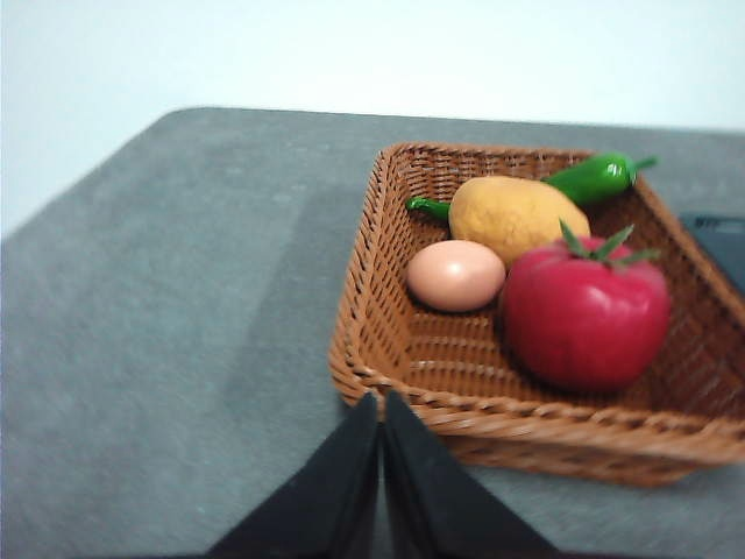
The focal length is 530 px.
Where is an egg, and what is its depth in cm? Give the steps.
Pixel: (456, 275)
Edge pixels: (456, 240), (456, 312)
Apparent size = 312 - 240 = 72 px
Actual size ≈ 4.3 cm
Distance = focal length × actual size / apparent size = 530 × 4.3 / 72 = 31.7 cm
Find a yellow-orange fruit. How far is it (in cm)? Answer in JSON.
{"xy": [516, 216], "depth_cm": 33.0}
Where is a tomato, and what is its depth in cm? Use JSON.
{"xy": [584, 315], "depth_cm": 23.6}
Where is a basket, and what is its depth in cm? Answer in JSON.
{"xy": [384, 349], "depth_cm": 26.5}
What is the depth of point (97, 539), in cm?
21.0
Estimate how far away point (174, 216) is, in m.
0.441
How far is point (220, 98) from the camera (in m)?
0.712
